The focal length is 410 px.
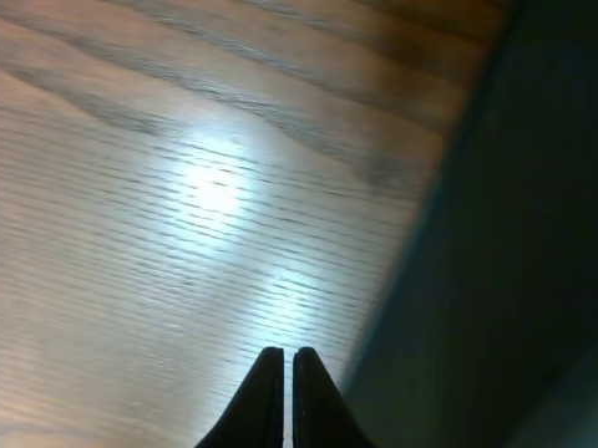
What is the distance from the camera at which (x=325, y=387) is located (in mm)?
72

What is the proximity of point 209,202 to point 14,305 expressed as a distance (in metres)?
0.114

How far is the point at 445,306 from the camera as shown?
14.5cm

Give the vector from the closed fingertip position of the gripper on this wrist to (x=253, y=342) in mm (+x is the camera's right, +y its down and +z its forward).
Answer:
(-15, 17, 77)

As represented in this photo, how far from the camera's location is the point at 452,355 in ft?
0.501

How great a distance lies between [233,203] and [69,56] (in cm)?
6.9

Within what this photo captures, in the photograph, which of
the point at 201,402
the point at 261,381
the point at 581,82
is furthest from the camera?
the point at 201,402

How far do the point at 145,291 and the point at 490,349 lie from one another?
0.135m

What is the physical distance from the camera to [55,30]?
11.9cm

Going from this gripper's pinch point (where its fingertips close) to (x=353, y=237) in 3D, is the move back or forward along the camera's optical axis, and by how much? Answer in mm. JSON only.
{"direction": "forward", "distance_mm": 47}

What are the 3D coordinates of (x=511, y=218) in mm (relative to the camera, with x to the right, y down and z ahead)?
(65, -2, 126)

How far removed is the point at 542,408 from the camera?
0.509ft

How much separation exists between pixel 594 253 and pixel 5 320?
238mm

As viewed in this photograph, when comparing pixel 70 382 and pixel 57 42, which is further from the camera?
pixel 70 382

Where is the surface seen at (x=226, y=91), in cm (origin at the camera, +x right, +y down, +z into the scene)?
(-2.2, -4.0, 12.3)

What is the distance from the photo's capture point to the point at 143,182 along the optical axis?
0.141 meters

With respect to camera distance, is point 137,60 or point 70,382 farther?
point 70,382

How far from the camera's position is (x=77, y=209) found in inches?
5.87

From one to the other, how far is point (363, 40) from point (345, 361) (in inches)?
4.83

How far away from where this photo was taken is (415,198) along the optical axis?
0.133 meters

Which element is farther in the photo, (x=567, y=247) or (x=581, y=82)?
(x=567, y=247)

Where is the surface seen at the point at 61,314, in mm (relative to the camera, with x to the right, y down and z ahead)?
(-107, 41, 177)

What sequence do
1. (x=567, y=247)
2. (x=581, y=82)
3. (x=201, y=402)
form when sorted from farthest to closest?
(x=201, y=402) > (x=567, y=247) > (x=581, y=82)

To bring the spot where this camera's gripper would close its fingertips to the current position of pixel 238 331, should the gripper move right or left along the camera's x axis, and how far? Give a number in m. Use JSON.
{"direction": "left", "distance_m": 0.021}

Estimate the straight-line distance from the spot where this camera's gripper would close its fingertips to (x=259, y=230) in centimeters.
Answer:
6.0

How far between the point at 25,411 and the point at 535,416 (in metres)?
0.251

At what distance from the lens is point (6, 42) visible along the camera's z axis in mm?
122
